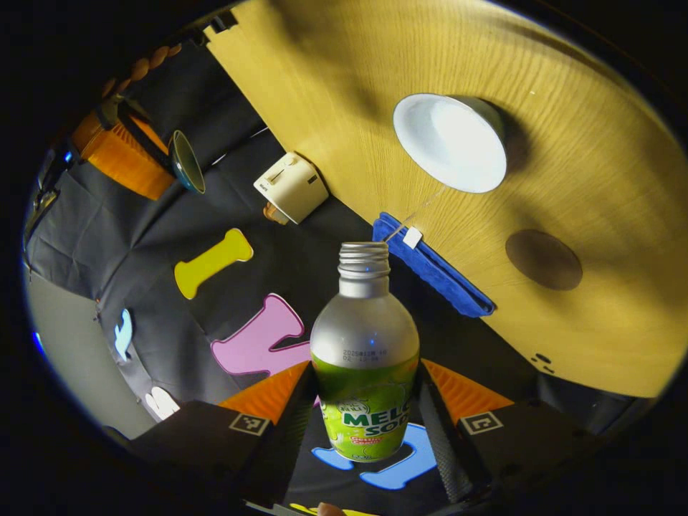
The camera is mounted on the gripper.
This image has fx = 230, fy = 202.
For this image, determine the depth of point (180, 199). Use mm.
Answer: around 799 mm
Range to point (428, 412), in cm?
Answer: around 7.5 cm
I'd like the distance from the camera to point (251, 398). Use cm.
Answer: around 7.8 cm
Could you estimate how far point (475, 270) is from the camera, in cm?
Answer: around 33.3 cm
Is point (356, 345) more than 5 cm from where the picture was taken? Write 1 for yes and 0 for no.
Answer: 1
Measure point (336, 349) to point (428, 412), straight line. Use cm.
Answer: around 5.3 cm
